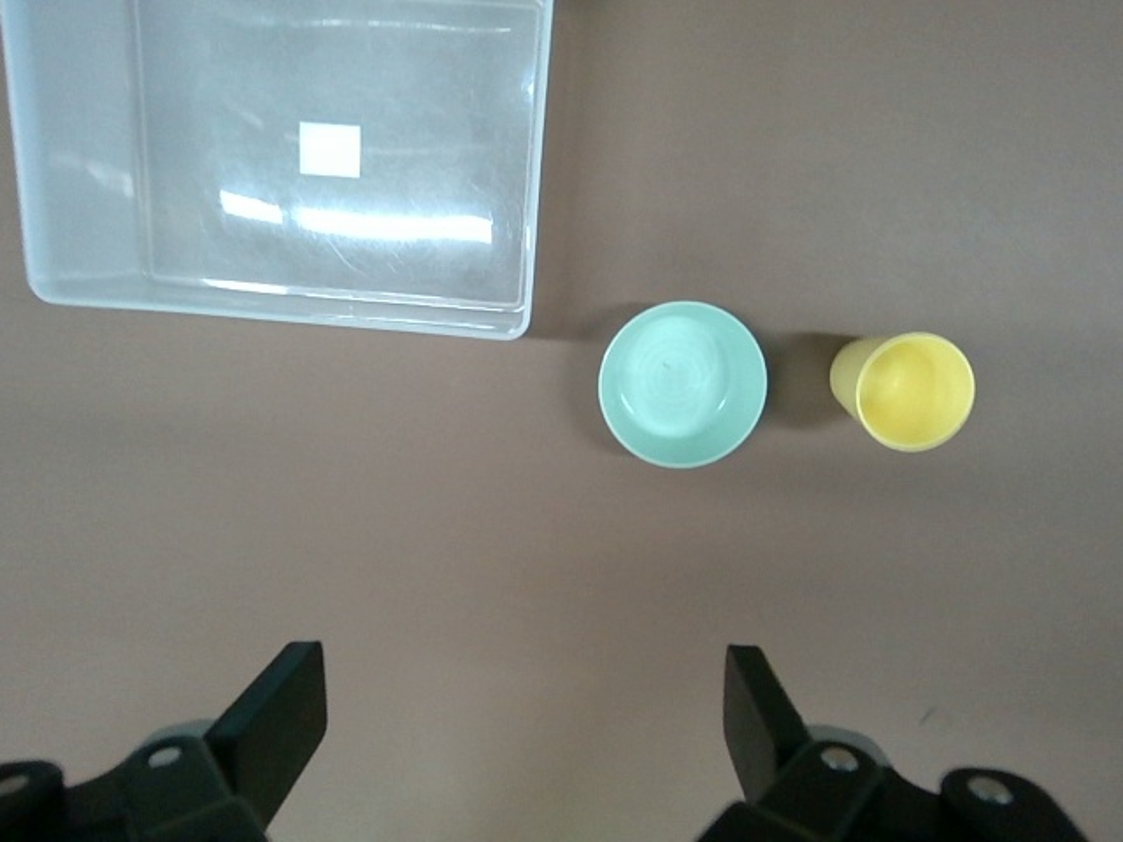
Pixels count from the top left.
The camera depth at the white label is 49.6 cm.
From the yellow cup at pixel <906, 385> to the white label at pixel <329, 148> it is 46.3 cm.
The mint-green bowl has a depth from the camera of 52.5 cm.
The z-distance from the camera to the yellow cup is 50.8 cm.
To fit around the white label, the fingers should spread 4.4 cm.
